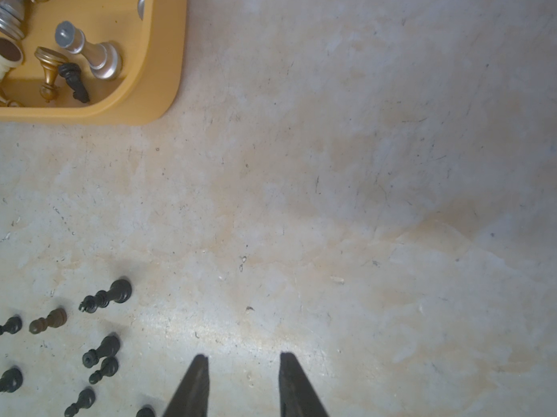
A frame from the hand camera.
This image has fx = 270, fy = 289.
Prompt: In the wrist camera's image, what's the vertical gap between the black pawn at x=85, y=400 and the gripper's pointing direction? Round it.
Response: Down 17 centimeters.

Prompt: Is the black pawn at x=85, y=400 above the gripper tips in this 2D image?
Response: No.

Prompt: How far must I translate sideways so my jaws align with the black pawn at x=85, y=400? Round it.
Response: Left 15 centimeters.

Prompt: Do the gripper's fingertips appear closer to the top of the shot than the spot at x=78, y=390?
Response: Yes.

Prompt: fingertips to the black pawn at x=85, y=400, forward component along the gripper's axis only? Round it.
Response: 8 centimeters.

